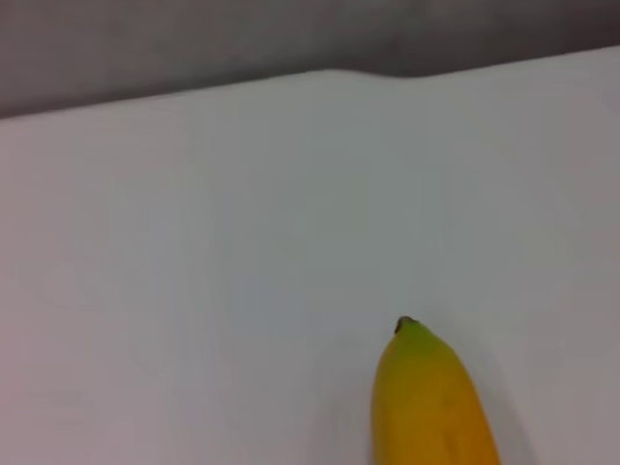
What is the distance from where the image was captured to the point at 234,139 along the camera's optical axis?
0.399m

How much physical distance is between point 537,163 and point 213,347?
0.619 feet

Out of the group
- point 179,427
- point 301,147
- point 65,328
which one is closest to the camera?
point 179,427

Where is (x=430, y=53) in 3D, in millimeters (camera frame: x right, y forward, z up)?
(72, 424, 108)

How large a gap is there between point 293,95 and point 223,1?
0.215ft

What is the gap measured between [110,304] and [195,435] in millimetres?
82

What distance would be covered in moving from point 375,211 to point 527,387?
11.3 centimetres

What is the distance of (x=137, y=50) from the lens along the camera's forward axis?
1.339 ft

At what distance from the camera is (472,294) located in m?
0.329

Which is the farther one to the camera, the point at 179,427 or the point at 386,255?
the point at 386,255

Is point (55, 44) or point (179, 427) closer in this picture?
point (179, 427)

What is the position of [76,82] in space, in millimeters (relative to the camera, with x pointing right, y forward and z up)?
(-140, 421, 90)

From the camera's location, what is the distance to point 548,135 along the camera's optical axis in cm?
37.5

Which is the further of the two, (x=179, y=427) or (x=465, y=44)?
(x=465, y=44)

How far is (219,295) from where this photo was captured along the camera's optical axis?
0.341 metres

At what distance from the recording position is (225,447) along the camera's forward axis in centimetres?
29.7

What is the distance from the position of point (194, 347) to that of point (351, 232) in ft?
0.317

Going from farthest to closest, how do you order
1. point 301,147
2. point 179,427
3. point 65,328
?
point 301,147
point 65,328
point 179,427

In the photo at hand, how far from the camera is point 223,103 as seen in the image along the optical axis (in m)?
0.415

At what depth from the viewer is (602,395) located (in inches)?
11.59

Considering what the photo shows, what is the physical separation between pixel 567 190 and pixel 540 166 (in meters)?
0.020

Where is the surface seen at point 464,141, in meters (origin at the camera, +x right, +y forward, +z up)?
(0.084, 0.382, 0.049)

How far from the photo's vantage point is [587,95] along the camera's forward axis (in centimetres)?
39.0
